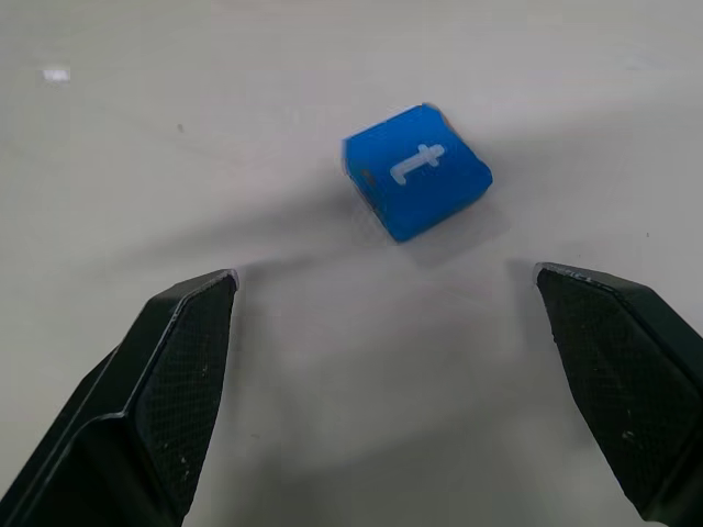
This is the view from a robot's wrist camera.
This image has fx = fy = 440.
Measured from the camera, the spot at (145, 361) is 2.4in away.
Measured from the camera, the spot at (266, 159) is 4.8in away.
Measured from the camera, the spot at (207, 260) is 4.4in away.
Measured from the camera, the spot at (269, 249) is 4.4in away.
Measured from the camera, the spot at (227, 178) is 4.7in away.
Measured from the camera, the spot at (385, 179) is 4.3in away.
